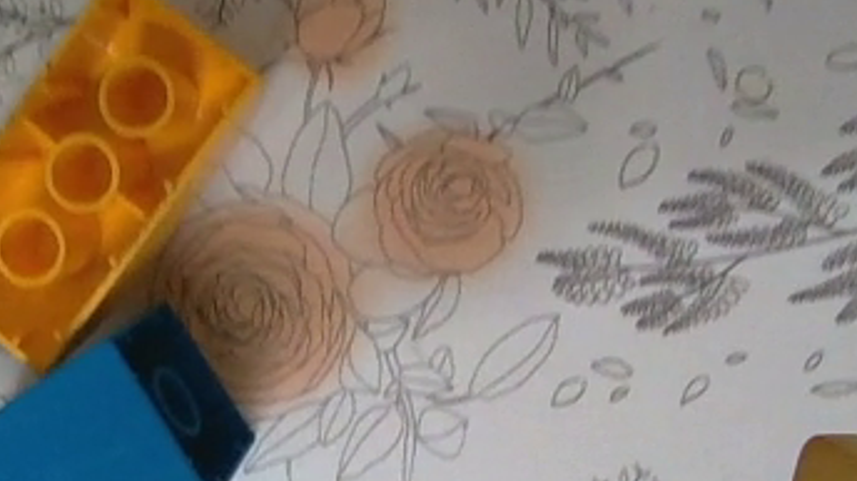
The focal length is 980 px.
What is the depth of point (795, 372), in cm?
16.7
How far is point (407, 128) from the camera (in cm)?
17.8
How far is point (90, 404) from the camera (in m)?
0.15
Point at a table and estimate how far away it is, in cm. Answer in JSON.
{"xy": [688, 26], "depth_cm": 16.9}
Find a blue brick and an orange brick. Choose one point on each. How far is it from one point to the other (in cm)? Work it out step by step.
Blue brick: pixel (90, 464), depth ≈ 15.4 cm
Orange brick: pixel (85, 168), depth ≈ 16.8 cm
Offset in the image plane ≈ 4.7 cm
Depth offset = 16.8 − 15.4 = 1.4 cm
Distance = √(offset in the image plane² + depth offset²) = √(4.7² + 1.4²) = 4.9 cm
